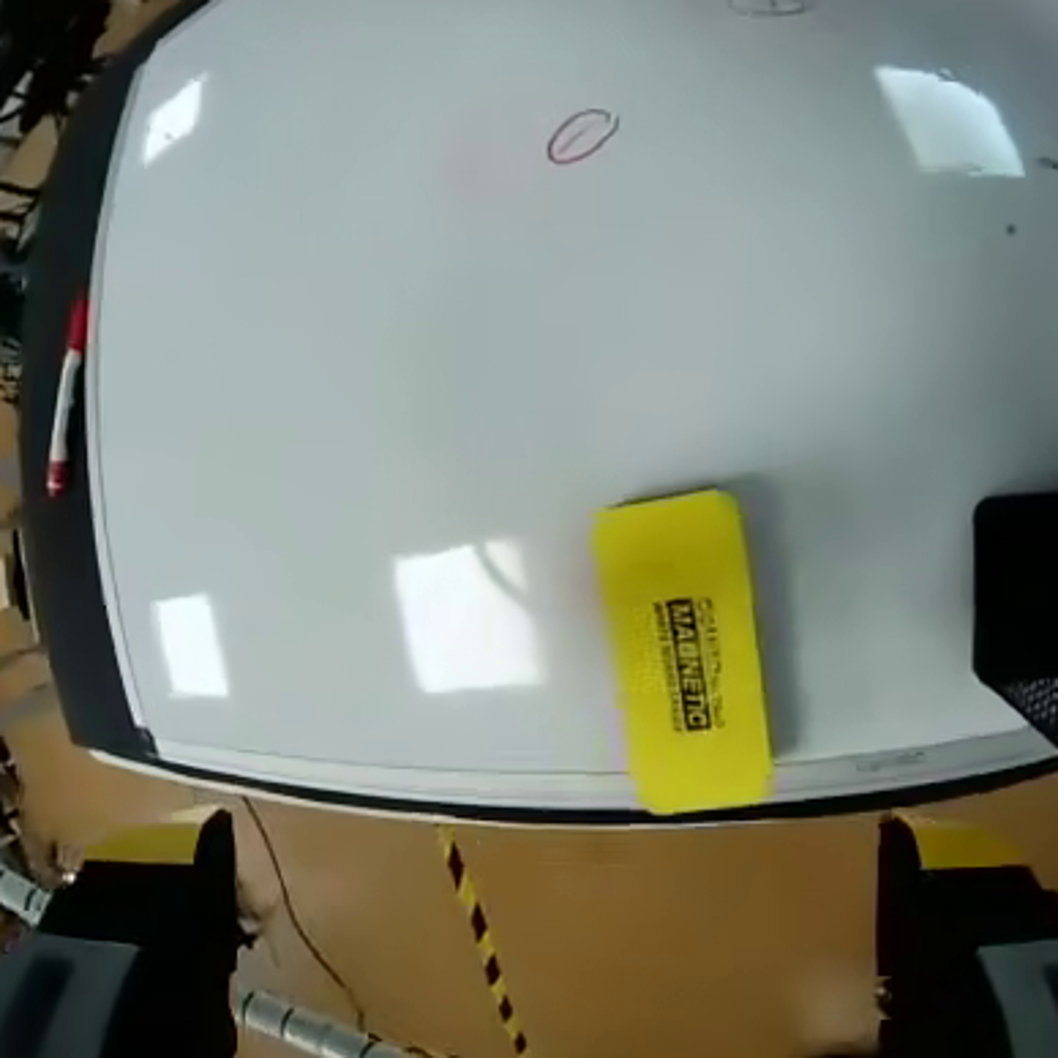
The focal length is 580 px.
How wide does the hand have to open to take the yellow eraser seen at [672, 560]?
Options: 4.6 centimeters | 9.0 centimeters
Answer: 4.6 centimeters
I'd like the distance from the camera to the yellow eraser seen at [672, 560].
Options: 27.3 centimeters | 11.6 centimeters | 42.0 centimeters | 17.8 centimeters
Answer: 17.8 centimeters
